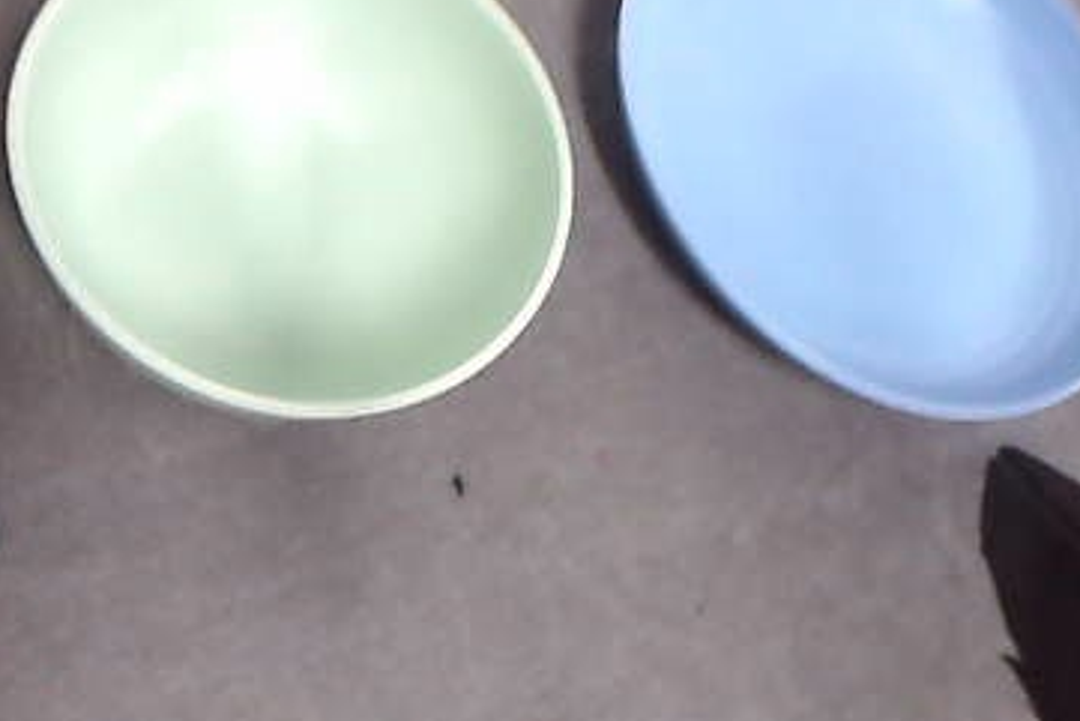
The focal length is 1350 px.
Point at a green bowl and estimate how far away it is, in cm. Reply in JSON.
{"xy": [285, 139], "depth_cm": 37.6}
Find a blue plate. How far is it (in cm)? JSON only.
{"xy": [893, 151], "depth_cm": 45.6}
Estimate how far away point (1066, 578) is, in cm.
10.4
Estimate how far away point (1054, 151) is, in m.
0.476
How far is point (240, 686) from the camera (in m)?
0.319
